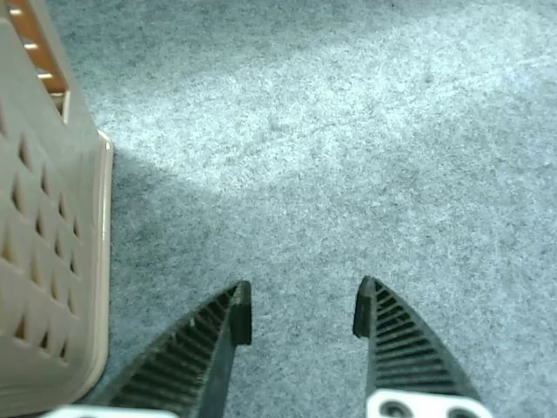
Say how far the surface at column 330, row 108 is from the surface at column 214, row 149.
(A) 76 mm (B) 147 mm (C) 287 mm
A

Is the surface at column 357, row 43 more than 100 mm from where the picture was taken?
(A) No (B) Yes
B

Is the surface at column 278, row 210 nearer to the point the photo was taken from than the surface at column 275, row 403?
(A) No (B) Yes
A

